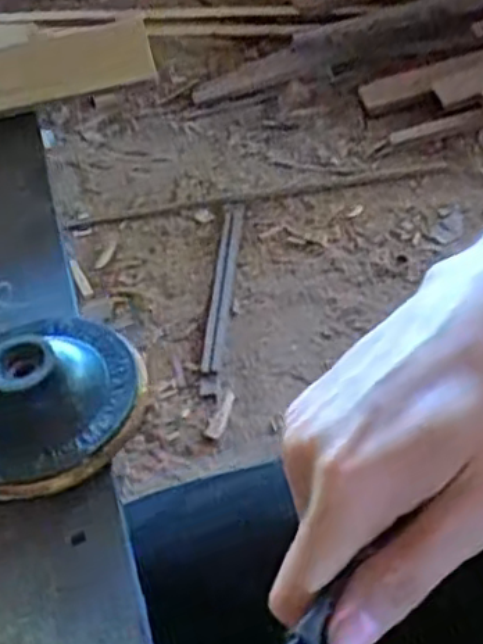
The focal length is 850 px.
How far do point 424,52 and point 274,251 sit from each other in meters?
0.56

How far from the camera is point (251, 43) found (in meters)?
1.85

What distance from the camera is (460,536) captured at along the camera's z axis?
255mm

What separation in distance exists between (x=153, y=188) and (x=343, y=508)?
4.748ft

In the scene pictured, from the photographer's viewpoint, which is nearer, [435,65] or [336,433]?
[336,433]

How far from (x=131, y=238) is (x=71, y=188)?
0.671 ft

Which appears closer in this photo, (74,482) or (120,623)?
(120,623)

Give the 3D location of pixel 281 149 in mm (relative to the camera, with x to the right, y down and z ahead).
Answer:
(79, -342, 1674)

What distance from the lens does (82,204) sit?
166.6 cm

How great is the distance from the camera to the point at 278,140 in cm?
168.7

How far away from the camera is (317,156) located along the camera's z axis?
1645 mm

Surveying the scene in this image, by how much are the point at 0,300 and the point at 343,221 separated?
3.762 ft

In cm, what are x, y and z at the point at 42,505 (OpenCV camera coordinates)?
(-7.9, 7.3, 34.5)

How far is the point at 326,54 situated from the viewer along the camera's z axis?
68.49 inches

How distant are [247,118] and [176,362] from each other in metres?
0.62

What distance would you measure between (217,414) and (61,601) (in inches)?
38.01

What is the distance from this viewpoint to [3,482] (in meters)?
0.34

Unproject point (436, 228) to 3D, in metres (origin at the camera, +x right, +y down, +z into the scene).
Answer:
(0.340, -0.163, 1.458)

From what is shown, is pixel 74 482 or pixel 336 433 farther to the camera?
pixel 74 482

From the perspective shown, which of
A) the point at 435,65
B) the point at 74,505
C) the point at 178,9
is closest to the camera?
the point at 74,505

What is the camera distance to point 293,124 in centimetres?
171.7

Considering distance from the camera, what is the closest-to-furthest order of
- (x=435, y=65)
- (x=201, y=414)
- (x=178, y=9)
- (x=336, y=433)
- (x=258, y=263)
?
(x=336, y=433)
(x=201, y=414)
(x=258, y=263)
(x=435, y=65)
(x=178, y=9)

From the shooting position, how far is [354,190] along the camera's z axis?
1.56 meters
